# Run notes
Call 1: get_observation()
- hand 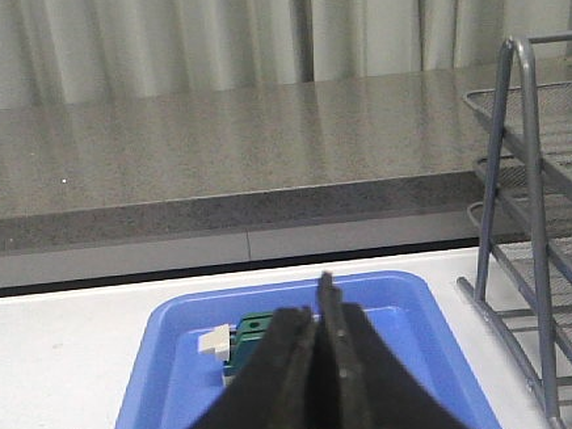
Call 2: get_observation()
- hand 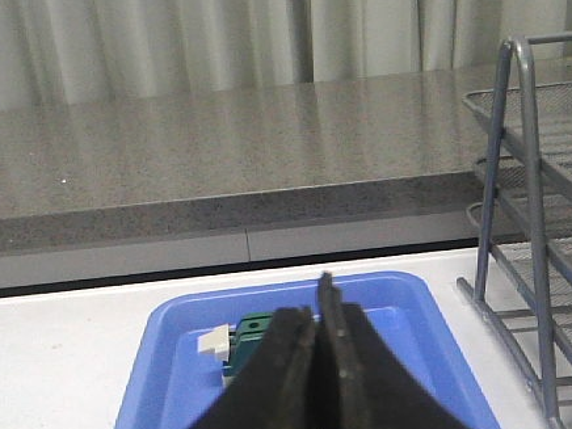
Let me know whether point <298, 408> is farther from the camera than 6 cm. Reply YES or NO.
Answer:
YES
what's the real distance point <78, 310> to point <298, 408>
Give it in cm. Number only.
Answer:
65.0
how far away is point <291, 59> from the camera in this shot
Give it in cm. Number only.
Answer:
125.2
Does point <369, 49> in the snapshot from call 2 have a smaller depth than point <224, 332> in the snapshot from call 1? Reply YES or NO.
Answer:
NO
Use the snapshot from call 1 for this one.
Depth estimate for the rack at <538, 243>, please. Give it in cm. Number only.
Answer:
42.4
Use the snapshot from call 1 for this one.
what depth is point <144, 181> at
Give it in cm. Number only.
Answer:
78.6
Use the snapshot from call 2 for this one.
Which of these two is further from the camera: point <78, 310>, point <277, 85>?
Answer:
point <277, 85>
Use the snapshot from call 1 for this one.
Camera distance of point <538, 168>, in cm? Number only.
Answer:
41.8
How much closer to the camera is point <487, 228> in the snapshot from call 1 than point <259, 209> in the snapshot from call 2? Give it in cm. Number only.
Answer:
15.4
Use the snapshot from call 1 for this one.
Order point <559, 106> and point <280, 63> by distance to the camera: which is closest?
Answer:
point <559, 106>
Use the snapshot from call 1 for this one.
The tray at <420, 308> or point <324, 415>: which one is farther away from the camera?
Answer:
tray at <420, 308>
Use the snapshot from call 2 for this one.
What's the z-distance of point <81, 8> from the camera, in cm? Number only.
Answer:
123.4
